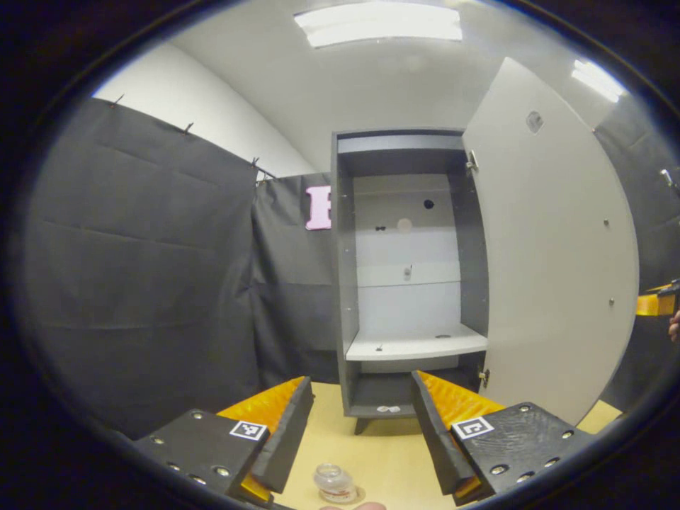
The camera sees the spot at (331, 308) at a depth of 1136 millimeters.
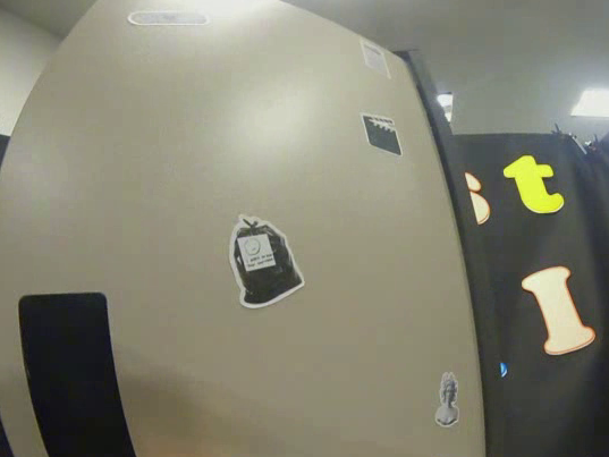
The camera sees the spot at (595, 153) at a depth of 1067 millimeters.
